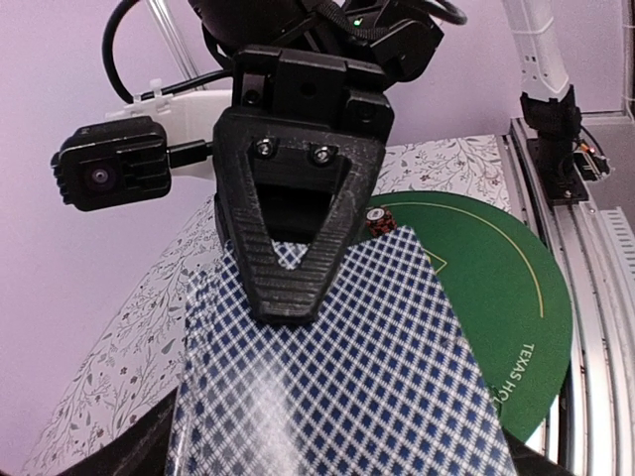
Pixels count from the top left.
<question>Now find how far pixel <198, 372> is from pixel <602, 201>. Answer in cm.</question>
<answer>54.2cm</answer>
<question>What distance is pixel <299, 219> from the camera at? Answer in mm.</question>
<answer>134mm</answer>
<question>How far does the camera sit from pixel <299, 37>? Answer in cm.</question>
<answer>17.7cm</answer>
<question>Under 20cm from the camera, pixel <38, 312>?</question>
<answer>no</answer>
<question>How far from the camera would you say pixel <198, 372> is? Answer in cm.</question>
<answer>6.8cm</answer>
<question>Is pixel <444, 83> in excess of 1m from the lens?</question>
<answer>no</answer>
